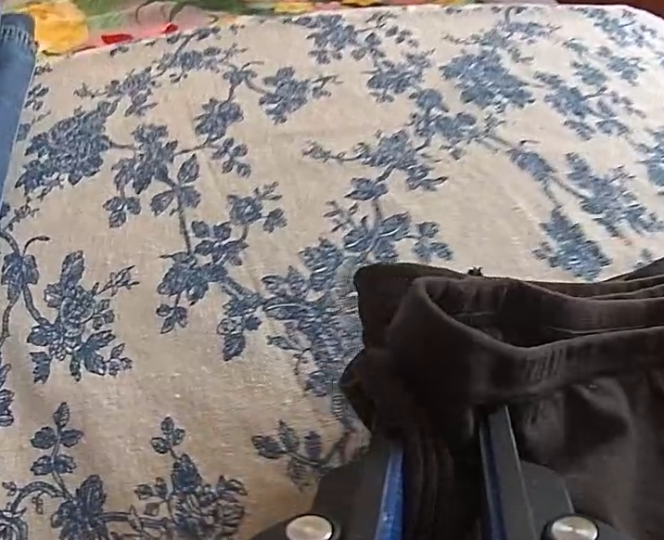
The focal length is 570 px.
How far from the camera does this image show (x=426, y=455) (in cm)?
11.2

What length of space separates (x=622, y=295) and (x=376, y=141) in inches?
5.49

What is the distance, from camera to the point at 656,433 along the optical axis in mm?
139

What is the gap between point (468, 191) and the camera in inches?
9.29

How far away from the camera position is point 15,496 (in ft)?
0.468

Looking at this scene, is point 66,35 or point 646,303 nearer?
point 646,303

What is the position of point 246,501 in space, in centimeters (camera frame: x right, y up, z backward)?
(-2.5, -6.2, -14.6)

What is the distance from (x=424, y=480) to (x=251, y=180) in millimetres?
159

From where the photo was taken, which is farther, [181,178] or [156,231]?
[181,178]

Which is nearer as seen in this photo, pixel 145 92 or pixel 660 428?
pixel 660 428

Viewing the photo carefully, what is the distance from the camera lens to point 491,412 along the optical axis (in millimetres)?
112

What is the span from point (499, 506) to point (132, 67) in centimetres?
31.5

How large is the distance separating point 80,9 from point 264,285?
1117mm

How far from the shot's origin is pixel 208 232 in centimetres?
21.7

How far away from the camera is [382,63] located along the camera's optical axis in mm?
315

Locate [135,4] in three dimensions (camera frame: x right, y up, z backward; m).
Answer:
(-0.433, 0.542, -1.057)

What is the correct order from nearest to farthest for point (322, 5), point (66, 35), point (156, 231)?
point (156, 231)
point (66, 35)
point (322, 5)

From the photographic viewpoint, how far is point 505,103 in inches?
11.37

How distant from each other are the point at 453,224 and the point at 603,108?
0.149m

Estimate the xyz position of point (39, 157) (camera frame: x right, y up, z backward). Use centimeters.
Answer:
(-14.8, 5.4, -25.3)

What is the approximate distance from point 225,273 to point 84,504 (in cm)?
9.4

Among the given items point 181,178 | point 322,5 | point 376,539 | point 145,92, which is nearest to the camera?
point 376,539

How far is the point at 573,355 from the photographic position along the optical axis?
0.136 metres
